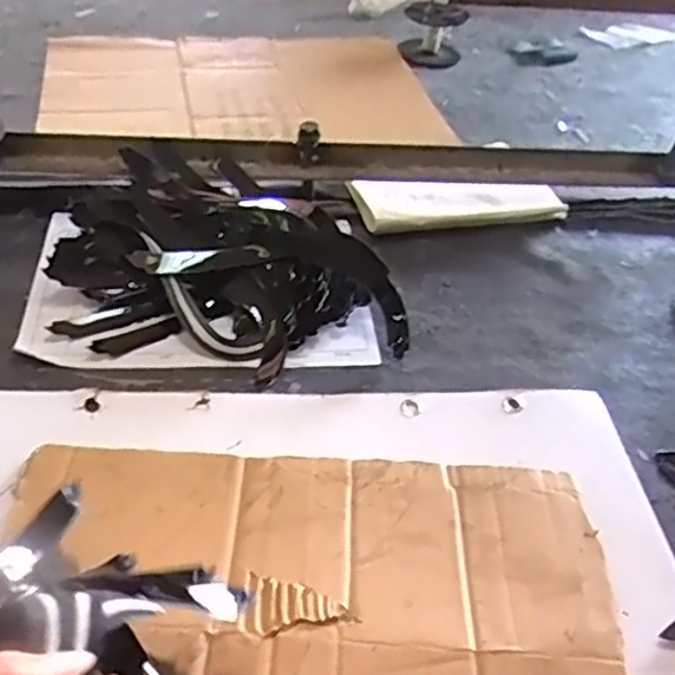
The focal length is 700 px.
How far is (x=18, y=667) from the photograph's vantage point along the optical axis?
234 millimetres

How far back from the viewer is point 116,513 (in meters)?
0.446

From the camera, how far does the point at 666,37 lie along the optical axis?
1.328 meters

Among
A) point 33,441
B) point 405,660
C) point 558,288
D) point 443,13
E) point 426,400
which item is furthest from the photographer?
point 443,13

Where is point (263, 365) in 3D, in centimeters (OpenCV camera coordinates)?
(-6.0, 2.3, 56.2)

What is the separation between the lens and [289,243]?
0.592 metres

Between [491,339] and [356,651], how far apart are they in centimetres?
31.6

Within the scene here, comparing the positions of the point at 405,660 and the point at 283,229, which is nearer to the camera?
the point at 405,660

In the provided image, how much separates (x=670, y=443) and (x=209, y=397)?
354 mm

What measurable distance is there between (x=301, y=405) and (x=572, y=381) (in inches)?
8.91

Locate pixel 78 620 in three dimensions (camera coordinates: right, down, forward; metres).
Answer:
(-0.104, 0.113, 0.271)

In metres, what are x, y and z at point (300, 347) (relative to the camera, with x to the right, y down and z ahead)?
(-0.031, 0.009, 0.577)

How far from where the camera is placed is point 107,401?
0.513 metres

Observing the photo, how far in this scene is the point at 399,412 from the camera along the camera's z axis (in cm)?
54.2

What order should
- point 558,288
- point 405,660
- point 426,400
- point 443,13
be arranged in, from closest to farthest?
point 405,660 < point 426,400 < point 558,288 < point 443,13

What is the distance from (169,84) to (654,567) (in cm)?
80.1

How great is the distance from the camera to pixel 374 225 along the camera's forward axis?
720mm

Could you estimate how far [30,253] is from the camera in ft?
2.108

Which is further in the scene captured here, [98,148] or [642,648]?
[98,148]

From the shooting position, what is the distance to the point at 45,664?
24.5 centimetres

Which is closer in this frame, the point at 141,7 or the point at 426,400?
the point at 426,400

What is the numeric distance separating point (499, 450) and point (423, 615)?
0.156 metres

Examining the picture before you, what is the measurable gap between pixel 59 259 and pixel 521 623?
17.55 inches
